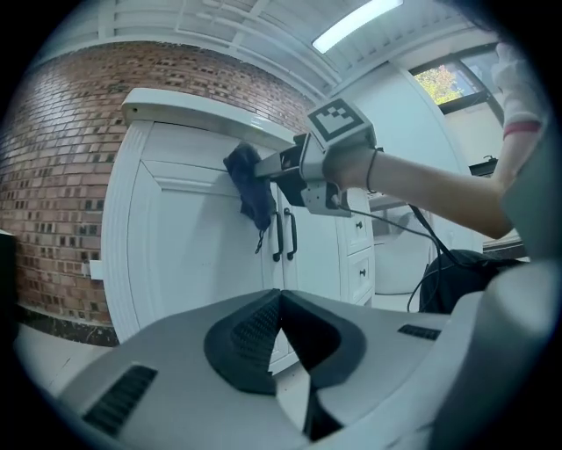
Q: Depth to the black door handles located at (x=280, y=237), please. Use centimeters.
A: 28.9 cm
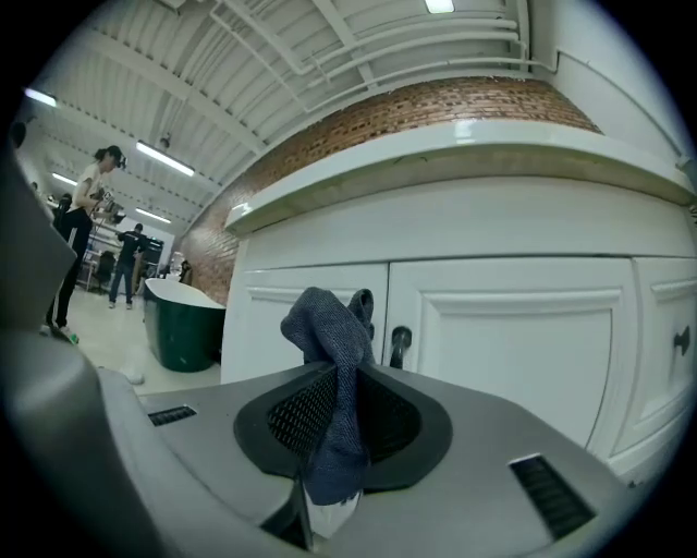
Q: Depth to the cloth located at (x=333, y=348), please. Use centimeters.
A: 10.2 cm
